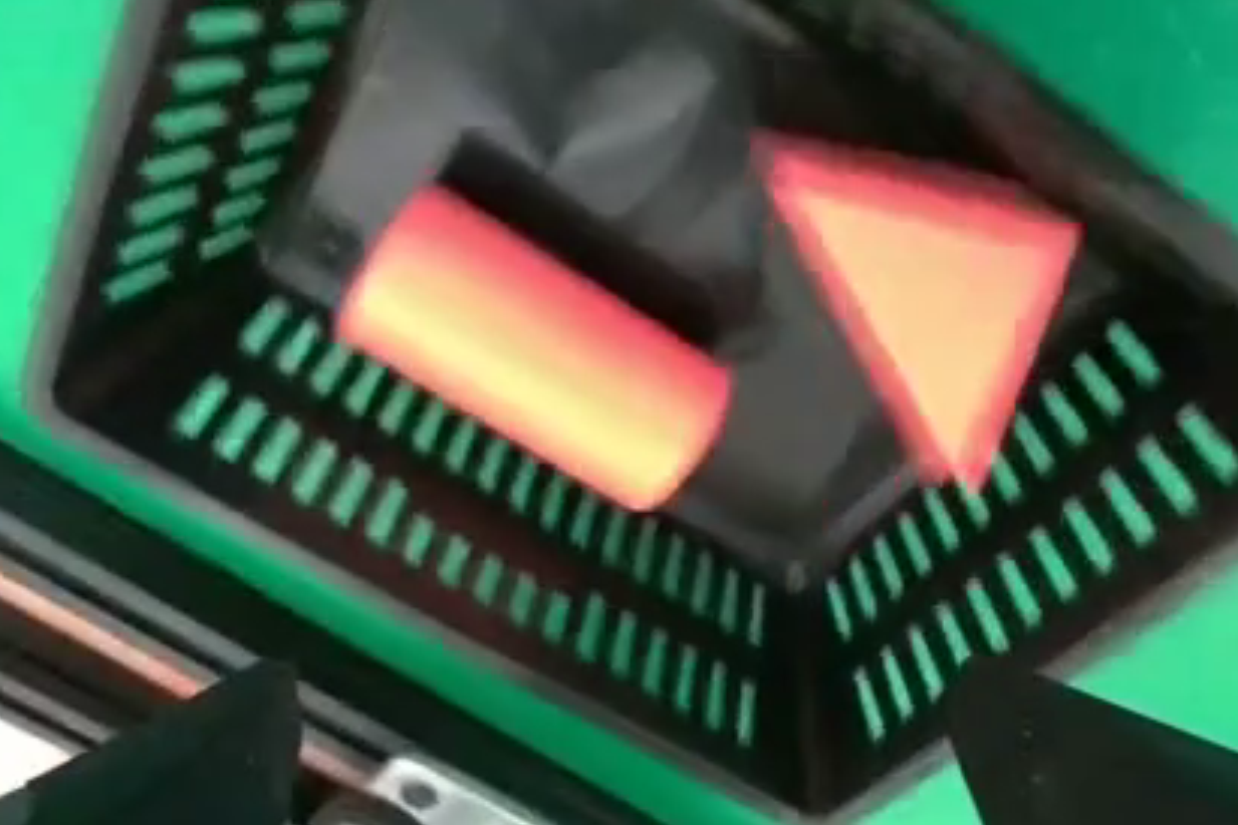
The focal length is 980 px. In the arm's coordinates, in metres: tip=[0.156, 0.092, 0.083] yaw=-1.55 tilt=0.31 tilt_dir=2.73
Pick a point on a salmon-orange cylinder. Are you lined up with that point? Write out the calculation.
Salmon-orange cylinder: at (468, 311)
Going straight down, the gripper lands at: (653, 438)
Gap right in the picture ~ -0.031 m
Gap up in the picture ~ 0.019 m
Picture right, in the arm's axes = (cos(yaw), sin(yaw)) = (cos(-1.55), sin(-1.55)) = (0.021, -1.000)
Picture up, in the arm's axes = (-sin(yaw), cos(yaw)) = (1.000, 0.021)
Move = gap right * picture right + gap up * picture up = -0.031 * (0.021, -1.000) + 0.019 * (1.000, 0.021) = (0.018, 0.031) m
New position = tip + move = (0.156, 0.092) + (0.018, 0.031) = (0.174, 0.123) m
Length of the move = sqrt(0.018**2 + 0.031**2) = 0.036 m
Lined up (within 0.02 m)? 0.036 >= 0.02, so no
